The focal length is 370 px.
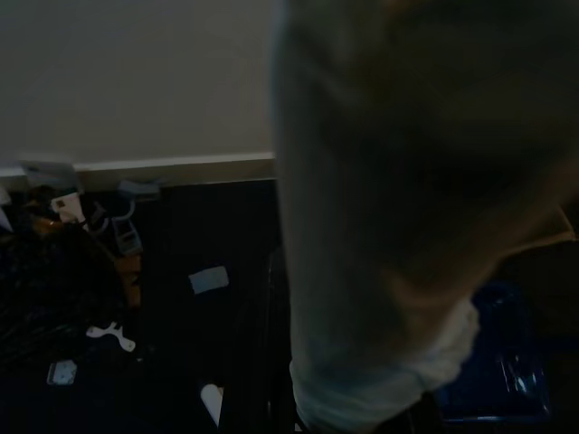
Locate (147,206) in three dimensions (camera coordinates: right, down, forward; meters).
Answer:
(-0.300, -0.014, 0.756)

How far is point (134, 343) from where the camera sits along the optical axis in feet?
2.089

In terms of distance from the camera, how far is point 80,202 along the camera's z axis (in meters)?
0.705

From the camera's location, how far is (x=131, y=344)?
2.080ft

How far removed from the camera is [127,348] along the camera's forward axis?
630 millimetres

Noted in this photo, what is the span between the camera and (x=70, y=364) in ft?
1.993

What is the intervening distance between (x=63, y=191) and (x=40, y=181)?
0.040m

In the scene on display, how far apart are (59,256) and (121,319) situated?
0.484ft

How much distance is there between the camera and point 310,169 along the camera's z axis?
63 millimetres

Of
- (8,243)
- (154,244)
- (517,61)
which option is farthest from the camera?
(154,244)

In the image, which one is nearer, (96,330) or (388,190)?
(388,190)

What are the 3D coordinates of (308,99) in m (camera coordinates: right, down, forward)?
(0.002, -0.019, 0.060)

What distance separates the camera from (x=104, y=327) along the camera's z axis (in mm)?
627

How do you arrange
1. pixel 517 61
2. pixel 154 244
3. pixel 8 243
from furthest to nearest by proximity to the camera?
1. pixel 154 244
2. pixel 8 243
3. pixel 517 61

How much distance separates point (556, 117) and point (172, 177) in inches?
30.13

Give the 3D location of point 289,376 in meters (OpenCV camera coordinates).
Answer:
(-0.001, 0.028, 0.063)

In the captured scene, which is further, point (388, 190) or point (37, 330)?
point (37, 330)

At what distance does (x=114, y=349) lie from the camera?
625 millimetres

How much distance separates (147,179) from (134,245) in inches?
5.29

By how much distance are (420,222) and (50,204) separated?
2.432ft

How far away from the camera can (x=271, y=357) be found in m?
0.064

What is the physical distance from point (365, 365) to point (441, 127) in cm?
3.7

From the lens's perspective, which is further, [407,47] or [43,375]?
[43,375]
